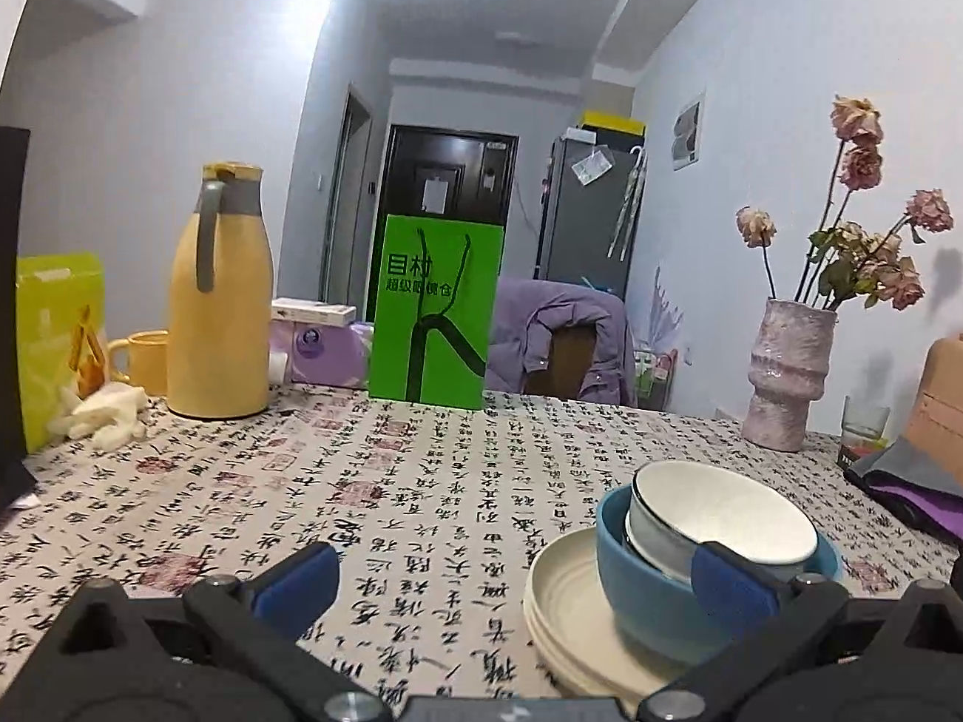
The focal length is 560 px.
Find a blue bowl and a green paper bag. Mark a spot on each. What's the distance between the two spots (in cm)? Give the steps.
Blue bowl: pixel (657, 610), depth ~ 26.0 cm
Green paper bag: pixel (438, 273), depth ~ 79.6 cm
Offset across the image ~ 35.5 cm
Depth offset = 79.6 - 26.0 = 53.6 cm
Total distance = sqrt(offset across the image**2 + depth offset**2) = sqrt(35.5**2 + 53.6**2) = 64.3 cm
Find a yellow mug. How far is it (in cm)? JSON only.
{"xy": [147, 347], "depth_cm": 65.7}
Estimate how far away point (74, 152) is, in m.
2.456
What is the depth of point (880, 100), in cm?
99.1
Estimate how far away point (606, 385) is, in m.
1.525
